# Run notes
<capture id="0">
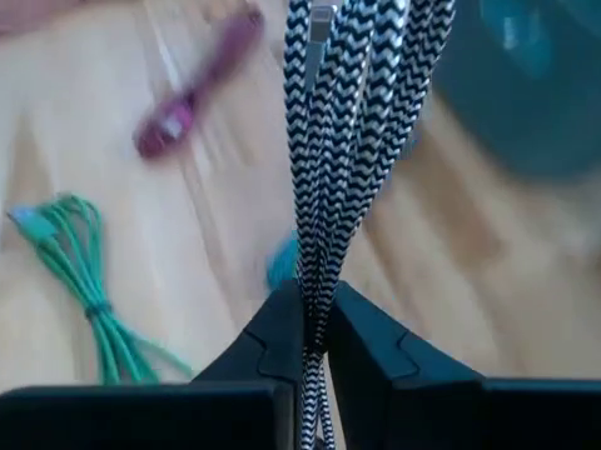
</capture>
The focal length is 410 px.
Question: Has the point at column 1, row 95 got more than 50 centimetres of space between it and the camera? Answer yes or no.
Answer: no

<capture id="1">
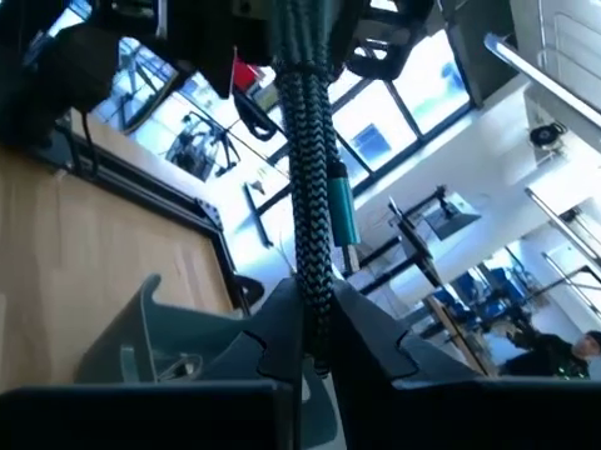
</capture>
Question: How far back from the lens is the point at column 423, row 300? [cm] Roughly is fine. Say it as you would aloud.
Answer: three hundred twenty-three centimetres

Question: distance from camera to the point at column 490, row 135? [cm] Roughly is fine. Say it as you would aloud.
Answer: four hundred ninety-two centimetres

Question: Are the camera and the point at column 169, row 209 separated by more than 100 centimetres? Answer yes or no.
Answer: no

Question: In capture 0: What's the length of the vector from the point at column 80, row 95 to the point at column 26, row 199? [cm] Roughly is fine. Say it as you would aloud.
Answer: nine centimetres

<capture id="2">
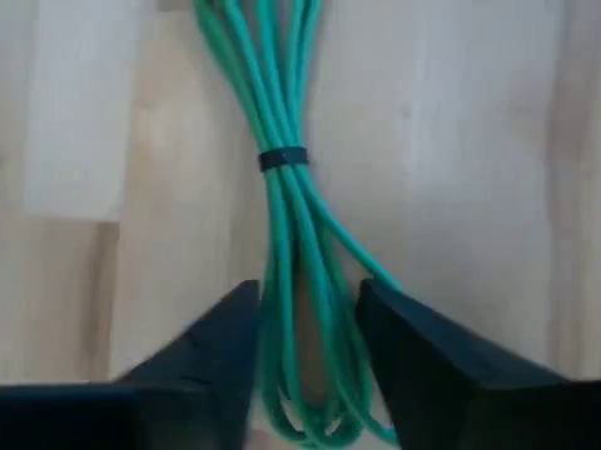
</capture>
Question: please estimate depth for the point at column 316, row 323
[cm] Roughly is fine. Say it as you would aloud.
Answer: ten centimetres

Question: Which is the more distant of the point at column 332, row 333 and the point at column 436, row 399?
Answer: the point at column 332, row 333

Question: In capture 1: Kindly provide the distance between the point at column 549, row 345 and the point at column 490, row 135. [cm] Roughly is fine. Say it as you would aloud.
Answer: two hundred seventy-six centimetres

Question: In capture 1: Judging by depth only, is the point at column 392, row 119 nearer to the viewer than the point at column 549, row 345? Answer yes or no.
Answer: no

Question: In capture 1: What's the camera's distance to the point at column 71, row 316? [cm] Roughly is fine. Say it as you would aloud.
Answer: forty-one centimetres

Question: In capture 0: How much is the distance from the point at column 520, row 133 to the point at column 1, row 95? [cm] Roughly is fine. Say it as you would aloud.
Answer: thirty-six centimetres

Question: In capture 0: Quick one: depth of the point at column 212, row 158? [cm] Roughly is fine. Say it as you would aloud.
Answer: twenty-eight centimetres

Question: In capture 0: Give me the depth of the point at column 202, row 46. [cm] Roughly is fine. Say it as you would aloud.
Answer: thirty-three centimetres

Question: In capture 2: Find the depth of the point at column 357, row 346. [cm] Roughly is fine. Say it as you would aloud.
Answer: ten centimetres

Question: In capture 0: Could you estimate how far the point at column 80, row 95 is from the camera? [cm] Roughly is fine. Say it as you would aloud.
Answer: twenty-nine centimetres

